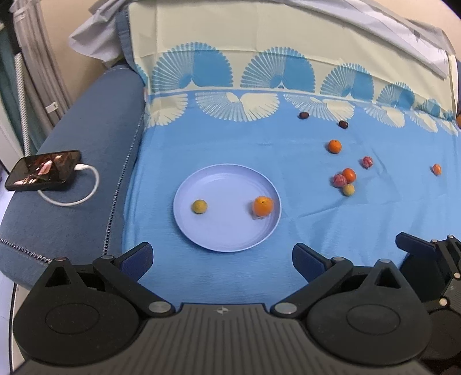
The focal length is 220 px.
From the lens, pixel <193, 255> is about 34.9 cm away.
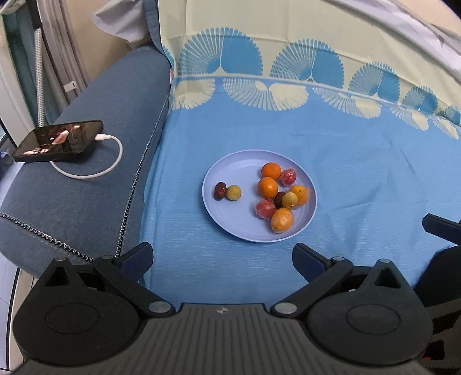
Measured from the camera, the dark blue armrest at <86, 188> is 22.8 cm away.
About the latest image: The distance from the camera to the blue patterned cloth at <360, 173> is 40.5 cm.
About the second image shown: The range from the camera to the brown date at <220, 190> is 35.9 cm.
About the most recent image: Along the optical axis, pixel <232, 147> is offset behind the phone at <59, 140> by 23.2 cm.
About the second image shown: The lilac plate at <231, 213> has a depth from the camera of 35.0 cm.
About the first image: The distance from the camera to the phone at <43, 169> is 25.1 cm.
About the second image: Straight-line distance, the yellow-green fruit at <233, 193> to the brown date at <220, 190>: 2.3 cm.
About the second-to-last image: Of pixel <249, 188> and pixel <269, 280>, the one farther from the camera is pixel <249, 188>.
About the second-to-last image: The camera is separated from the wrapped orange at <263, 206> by 37.5 cm.
